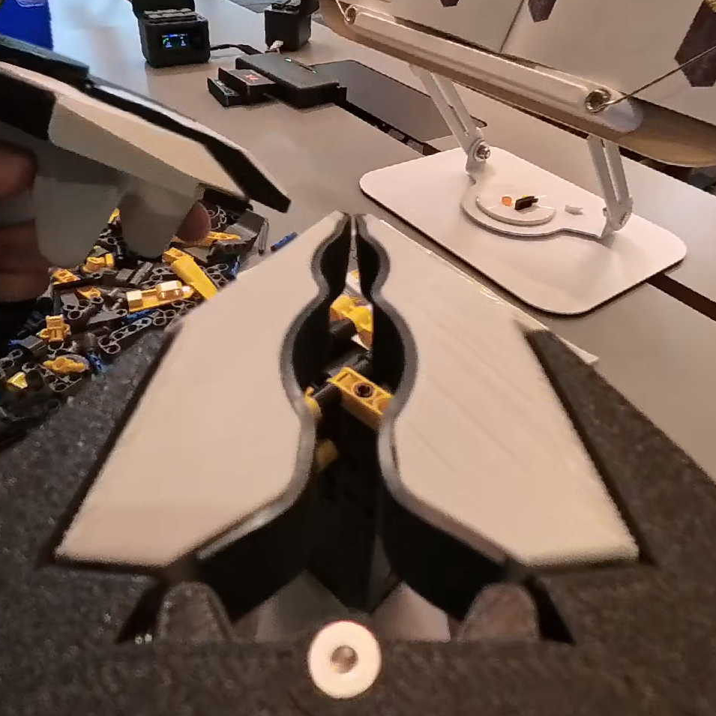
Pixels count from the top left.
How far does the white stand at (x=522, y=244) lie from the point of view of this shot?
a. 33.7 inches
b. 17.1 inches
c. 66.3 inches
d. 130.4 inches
b
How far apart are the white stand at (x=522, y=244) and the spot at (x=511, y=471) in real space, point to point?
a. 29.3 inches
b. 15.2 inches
b
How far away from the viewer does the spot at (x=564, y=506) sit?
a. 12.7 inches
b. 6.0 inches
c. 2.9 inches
c
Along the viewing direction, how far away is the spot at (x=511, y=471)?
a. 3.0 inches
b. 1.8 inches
a
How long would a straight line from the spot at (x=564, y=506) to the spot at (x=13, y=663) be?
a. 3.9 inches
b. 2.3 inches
b
